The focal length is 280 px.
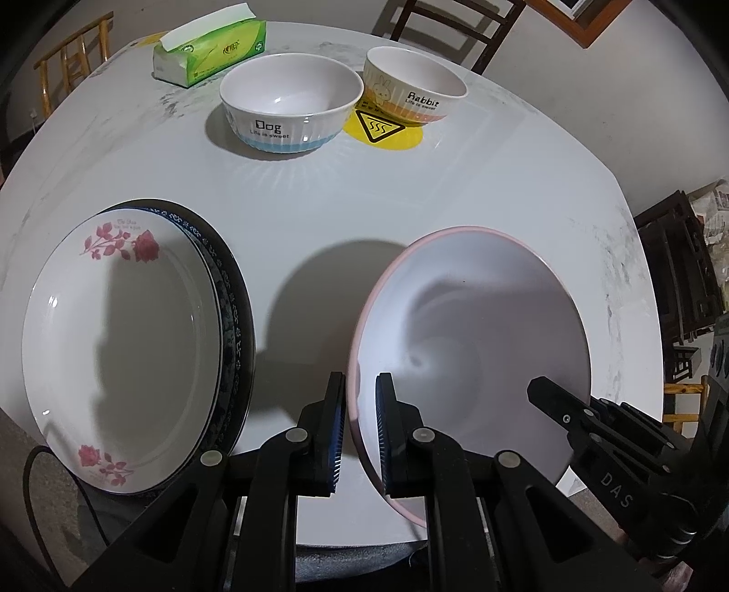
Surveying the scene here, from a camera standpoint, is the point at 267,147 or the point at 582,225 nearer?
the point at 267,147

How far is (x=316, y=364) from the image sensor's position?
0.173 meters

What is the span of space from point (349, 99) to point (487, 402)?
0.261 m

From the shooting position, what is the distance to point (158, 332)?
0.143 metres

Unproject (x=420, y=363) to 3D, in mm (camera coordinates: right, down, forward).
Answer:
(38, 36, 180)

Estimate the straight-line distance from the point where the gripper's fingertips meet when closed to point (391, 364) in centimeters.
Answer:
4.6

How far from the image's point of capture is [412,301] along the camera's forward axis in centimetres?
16.3

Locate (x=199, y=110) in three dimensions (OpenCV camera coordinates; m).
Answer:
(-0.172, -0.209, 0.202)

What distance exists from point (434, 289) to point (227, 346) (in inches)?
4.73

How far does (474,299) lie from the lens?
0.172 metres

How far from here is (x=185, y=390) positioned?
13.7 cm

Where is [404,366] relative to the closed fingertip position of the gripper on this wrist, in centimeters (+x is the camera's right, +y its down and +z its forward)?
(2.7, 0.2, 4.6)

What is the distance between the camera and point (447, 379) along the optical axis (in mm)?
182

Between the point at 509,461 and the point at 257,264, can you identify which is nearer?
the point at 509,461

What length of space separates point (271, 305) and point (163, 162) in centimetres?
17.6

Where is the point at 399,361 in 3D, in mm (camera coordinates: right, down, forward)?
(23, 33, 176)

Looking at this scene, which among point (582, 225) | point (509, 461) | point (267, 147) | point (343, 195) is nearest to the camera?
point (509, 461)

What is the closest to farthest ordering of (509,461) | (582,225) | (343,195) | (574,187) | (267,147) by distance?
(509,461), (267,147), (343,195), (582,225), (574,187)

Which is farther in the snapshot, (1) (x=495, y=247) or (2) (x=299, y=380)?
(2) (x=299, y=380)

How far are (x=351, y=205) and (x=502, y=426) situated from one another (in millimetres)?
199

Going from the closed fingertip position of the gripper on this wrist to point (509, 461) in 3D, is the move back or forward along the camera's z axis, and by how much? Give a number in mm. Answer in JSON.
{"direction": "back", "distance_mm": 68}

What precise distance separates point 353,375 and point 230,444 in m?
0.083

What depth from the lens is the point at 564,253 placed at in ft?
0.903

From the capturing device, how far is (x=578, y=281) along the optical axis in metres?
0.271

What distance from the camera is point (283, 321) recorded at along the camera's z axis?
0.175 meters

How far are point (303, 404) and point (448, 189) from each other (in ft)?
0.740

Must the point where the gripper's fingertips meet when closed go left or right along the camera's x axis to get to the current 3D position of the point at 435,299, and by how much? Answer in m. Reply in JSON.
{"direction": "right", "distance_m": 0.045}
